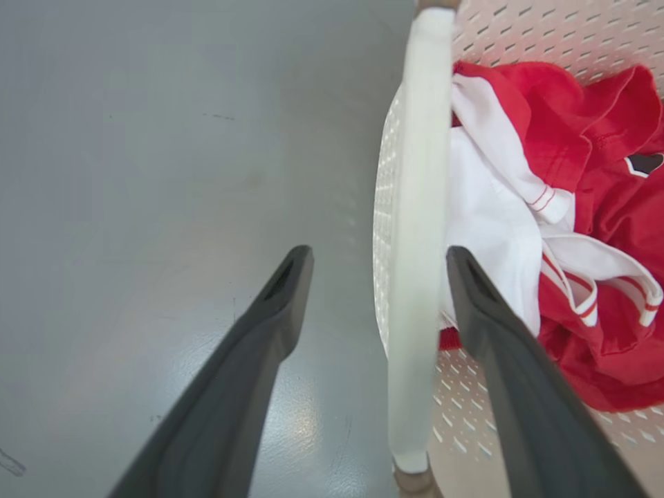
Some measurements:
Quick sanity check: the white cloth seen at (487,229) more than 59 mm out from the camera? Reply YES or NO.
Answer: YES
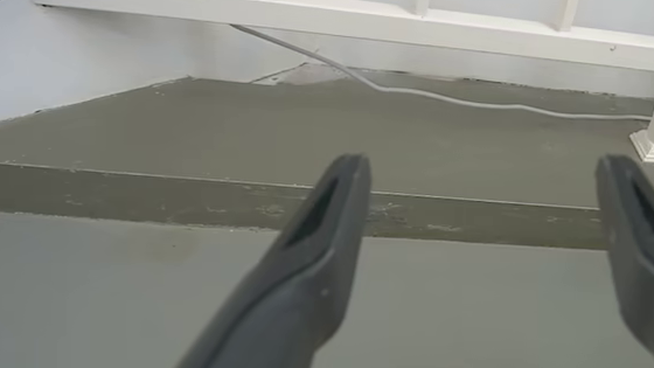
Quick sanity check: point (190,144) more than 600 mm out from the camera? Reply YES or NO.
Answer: YES
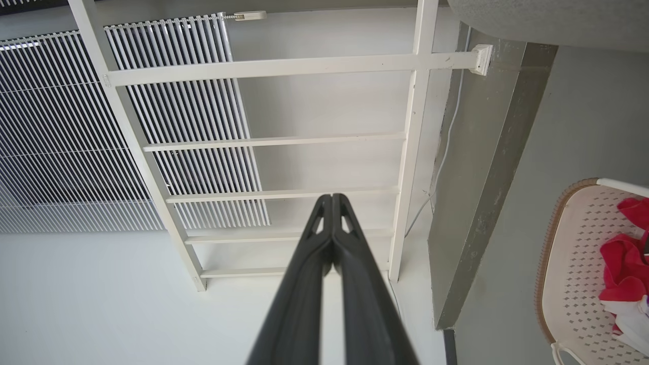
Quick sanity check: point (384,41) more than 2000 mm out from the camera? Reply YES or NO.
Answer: NO
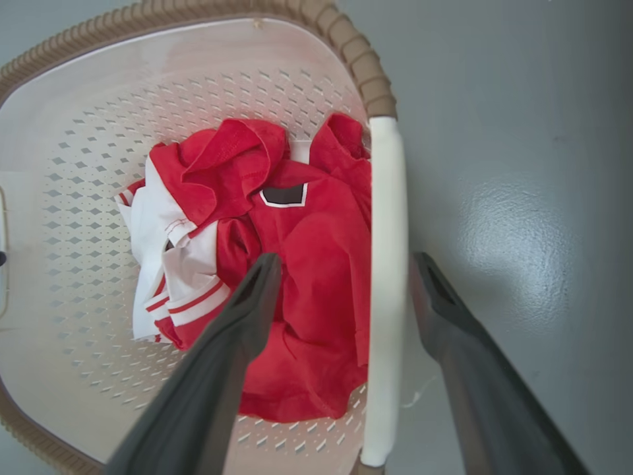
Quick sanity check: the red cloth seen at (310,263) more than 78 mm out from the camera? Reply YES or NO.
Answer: YES
